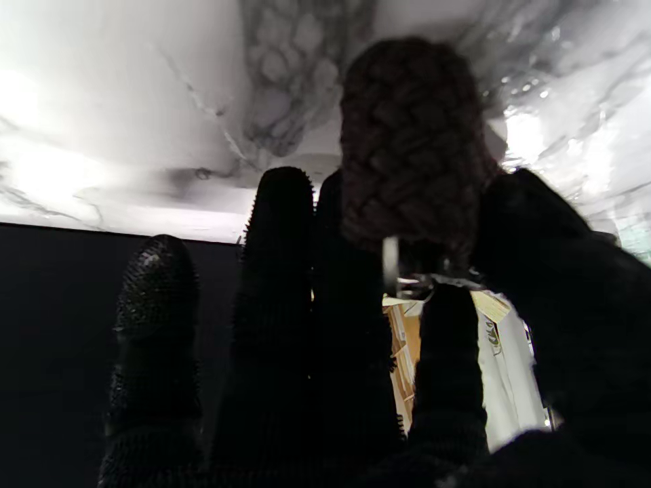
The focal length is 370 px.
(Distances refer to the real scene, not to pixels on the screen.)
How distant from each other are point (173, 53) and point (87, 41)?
1.3cm

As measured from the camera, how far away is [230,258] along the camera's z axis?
0.185 meters

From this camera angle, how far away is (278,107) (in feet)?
0.279

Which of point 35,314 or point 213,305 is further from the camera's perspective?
point 213,305

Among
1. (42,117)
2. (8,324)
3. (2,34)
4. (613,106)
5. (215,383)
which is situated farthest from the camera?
(215,383)

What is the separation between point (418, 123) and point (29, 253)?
0.456 ft

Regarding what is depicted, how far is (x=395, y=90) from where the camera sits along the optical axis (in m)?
0.069

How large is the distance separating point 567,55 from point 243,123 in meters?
0.074

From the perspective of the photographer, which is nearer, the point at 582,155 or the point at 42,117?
the point at 42,117

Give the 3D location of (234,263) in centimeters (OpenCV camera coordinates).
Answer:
(-4.5, 1.0, 18.6)

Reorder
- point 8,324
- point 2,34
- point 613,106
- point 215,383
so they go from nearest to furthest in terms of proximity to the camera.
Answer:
point 2,34, point 613,106, point 8,324, point 215,383

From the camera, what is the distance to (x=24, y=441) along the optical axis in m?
0.119

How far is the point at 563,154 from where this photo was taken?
12.8cm

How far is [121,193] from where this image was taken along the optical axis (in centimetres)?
11.8

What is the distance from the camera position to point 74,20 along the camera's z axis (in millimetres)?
58

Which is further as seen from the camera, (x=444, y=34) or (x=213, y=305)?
(x=213, y=305)

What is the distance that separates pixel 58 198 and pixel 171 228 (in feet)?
0.141

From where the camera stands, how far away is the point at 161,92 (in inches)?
2.99

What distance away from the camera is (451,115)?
6.9 cm

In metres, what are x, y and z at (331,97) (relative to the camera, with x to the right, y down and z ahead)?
(0.002, -0.033, 0.084)

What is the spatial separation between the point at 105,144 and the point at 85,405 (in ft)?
0.319

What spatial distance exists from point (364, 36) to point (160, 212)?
100 mm

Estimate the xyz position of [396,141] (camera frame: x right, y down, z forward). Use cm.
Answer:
(1.3, -1.9, 6.9)
